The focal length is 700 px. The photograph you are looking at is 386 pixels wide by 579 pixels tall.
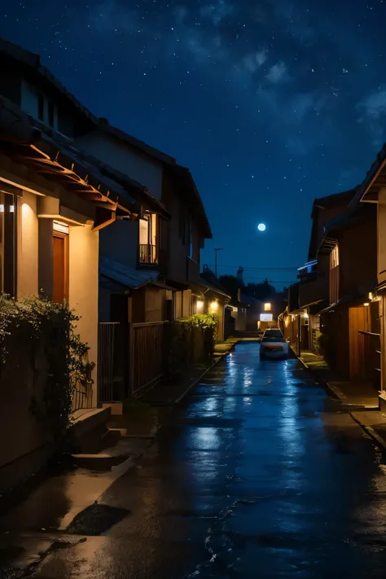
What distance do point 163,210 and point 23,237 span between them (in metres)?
15.7

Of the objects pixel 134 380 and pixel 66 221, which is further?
pixel 134 380

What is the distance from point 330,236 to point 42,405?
22.4 meters

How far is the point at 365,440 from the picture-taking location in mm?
13258

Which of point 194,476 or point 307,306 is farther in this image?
point 307,306

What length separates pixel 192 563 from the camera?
20.1 ft

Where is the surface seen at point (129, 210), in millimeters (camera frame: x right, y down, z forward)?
(-1181, -1459, 12867)

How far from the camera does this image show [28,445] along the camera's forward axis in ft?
29.0

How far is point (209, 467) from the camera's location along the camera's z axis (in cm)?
1075

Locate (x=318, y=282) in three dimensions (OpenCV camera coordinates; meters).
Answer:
(8.61, -0.45, 47.97)

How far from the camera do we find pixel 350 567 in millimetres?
5996

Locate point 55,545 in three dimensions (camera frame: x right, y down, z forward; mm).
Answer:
(-1278, 2382, 6488)

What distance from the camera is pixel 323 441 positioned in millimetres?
13156

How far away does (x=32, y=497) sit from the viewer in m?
8.10

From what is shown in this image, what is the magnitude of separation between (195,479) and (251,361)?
30.9 m

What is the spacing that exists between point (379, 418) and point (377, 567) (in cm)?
1014

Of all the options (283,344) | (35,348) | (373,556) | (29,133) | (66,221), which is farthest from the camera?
(283,344)

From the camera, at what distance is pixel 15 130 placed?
24.9 feet

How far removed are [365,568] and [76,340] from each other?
6227mm

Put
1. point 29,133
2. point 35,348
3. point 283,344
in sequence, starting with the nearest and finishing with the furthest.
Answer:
point 29,133 → point 35,348 → point 283,344

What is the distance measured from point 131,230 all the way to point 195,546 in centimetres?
2381

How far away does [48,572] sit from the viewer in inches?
228
